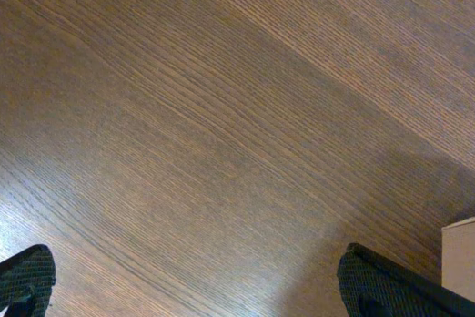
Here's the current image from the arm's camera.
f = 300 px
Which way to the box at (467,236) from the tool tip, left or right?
right
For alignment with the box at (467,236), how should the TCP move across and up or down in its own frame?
22.0 centimeters to the right, 9.6 centimeters down
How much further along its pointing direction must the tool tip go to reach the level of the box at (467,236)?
11.8 centimeters
